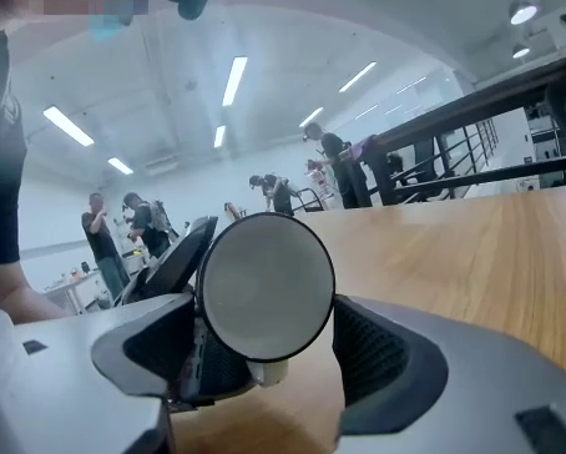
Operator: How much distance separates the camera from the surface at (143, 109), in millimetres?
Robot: I'd say 2584 millimetres.
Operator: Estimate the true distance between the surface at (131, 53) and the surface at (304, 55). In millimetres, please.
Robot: The distance is about 3049 millimetres.
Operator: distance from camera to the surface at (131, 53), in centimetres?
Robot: The camera is 141.3 centimetres from the surface at (131, 53).
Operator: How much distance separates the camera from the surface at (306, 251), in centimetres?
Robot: The surface at (306, 251) sits about 11.5 centimetres away.
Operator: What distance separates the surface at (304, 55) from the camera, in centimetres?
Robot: Looks like 283.2 centimetres.
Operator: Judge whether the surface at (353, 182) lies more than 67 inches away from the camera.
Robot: no
